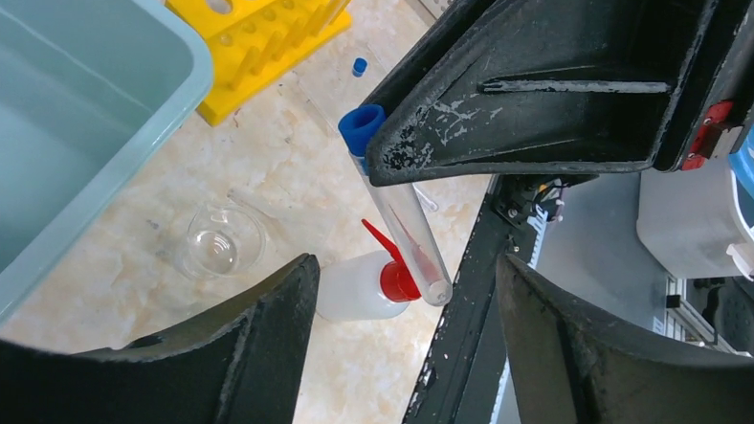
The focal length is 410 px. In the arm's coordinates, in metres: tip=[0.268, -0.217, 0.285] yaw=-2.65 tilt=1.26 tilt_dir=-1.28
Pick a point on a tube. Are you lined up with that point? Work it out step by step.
Tube: at (361, 122)
Going straight down, the gripper lands at: (246, 318)
Error right in the image ~ -0.036 m (as if seen from straight overhead; perspective puts the point's pixel right of the landing spot)
Error up in the image ~ 0.028 m
Image right, in the arm's axes = (cos(yaw), sin(yaw)) = (cos(-2.65), sin(-2.65)) = (-0.882, -0.472)
Image up, in the arm's axes = (-sin(yaw), cos(yaw)) = (0.472, -0.882)
Move = error right * image right + error up * image up = -0.036 * (-0.882, -0.472) + 0.028 * (0.472, -0.882) = (0.045, -0.008) m
Goal = tip + move = (0.268, -0.217) + (0.045, -0.008) = (0.313, -0.225) m
Length of the move = sqrt(0.045**2 + (-0.008)**2) = 0.046 m
Lined up (within 0.02 m)? 0.046 >= 0.02, so no
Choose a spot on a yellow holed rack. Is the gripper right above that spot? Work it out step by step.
Yellow holed rack: at (251, 6)
Going straight down, the gripper lands at: (246, 318)
Error right in the image ~ -0.048 m
Error up in the image ~ 0.248 m
Image right, in the arm's axes = (cos(yaw), sin(yaw)) = (cos(-2.65), sin(-2.65)) = (-0.882, -0.472)
Image up, in the arm's axes = (-sin(yaw), cos(yaw)) = (0.472, -0.882)
Move = error right * image right + error up * image up = -0.048 * (-0.882, -0.472) + 0.248 * (0.472, -0.882) = (0.159, -0.196) m
Goal = tip + move = (0.268, -0.217) + (0.159, -0.196) = (0.427, -0.413) m
Length of the move = sqrt(0.159**2 + (-0.196)**2) = 0.252 m
Lined up (within 0.02 m)? 0.252 >= 0.02, so no
